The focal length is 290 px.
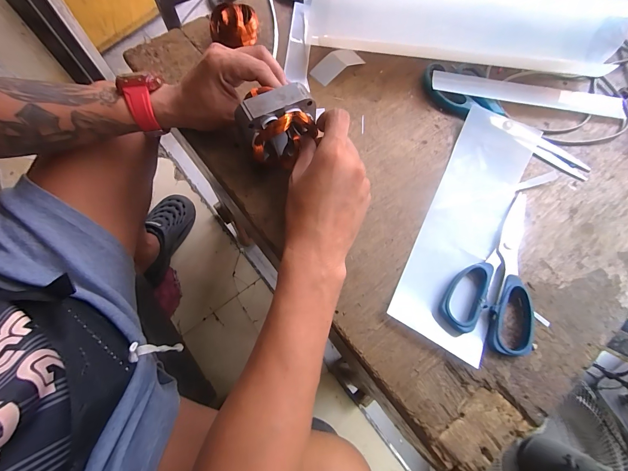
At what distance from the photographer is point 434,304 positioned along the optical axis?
0.29m

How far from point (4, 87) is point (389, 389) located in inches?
18.48

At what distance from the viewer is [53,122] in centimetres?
30.5

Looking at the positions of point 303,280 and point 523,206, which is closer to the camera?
point 303,280

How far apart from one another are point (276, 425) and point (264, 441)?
12 millimetres

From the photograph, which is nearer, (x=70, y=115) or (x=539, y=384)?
(x=539, y=384)

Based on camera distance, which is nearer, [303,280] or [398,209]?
[303,280]

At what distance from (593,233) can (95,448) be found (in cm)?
58.9

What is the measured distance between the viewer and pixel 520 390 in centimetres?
26.4

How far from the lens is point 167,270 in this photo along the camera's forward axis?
77.3 cm

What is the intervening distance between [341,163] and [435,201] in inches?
5.90

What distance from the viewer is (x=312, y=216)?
0.24 meters

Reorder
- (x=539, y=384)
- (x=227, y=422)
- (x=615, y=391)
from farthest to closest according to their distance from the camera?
1. (x=615, y=391)
2. (x=539, y=384)
3. (x=227, y=422)

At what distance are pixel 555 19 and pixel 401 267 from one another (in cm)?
36.2

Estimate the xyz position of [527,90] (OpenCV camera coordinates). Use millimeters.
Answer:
(282, -191, 383)

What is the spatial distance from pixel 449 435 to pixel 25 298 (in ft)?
1.57

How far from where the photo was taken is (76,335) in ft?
1.07

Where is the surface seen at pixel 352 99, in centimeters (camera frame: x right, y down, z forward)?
(5.2, -18.1, 38.6)

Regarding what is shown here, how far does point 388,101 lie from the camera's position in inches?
15.20

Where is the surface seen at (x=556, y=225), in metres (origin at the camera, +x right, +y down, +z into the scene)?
(0.272, -0.011, 0.326)

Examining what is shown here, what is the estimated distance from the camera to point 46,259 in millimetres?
373

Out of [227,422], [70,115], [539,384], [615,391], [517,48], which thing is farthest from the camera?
[615,391]

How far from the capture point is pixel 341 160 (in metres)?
0.24
